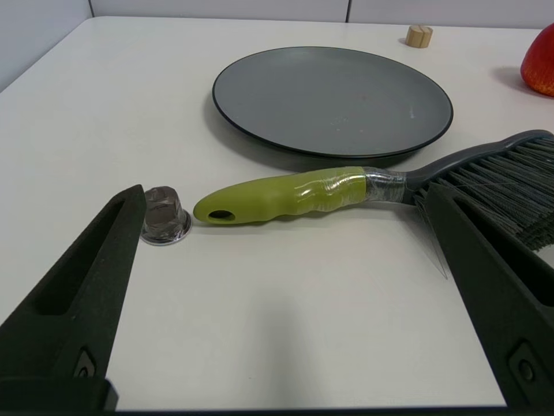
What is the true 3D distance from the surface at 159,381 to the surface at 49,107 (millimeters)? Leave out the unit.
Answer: 316
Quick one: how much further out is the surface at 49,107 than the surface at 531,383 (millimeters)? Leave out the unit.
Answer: 287
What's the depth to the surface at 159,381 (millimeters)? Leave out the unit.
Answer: 171
